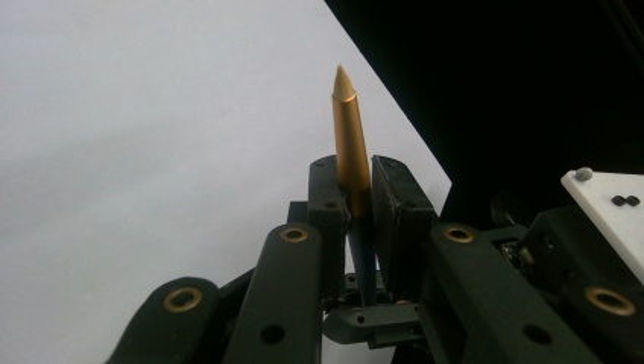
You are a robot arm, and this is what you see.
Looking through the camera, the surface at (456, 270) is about 63mm away.
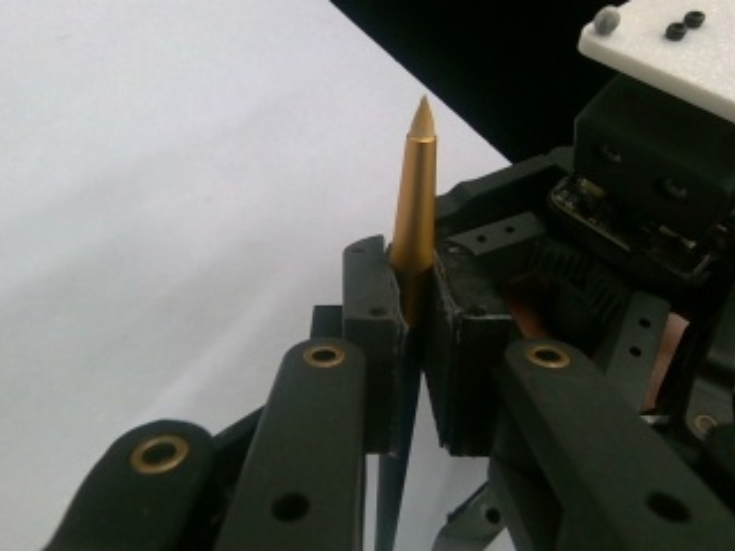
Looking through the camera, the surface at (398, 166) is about 380mm away.
